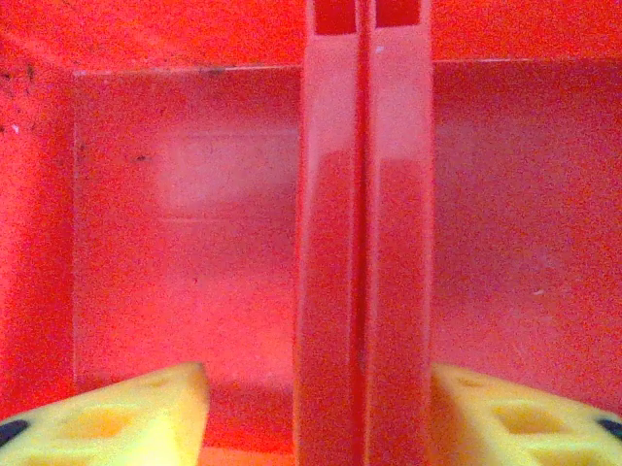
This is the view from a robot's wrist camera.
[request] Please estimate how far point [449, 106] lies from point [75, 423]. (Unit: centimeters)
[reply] 13.2 centimeters
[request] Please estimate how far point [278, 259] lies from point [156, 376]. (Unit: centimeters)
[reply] 6.2 centimeters
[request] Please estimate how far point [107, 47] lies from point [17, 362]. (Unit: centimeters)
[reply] 10.3 centimeters
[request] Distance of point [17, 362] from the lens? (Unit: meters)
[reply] 0.117 meters
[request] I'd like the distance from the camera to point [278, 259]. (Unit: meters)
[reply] 0.136 meters
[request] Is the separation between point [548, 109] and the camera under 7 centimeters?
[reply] no
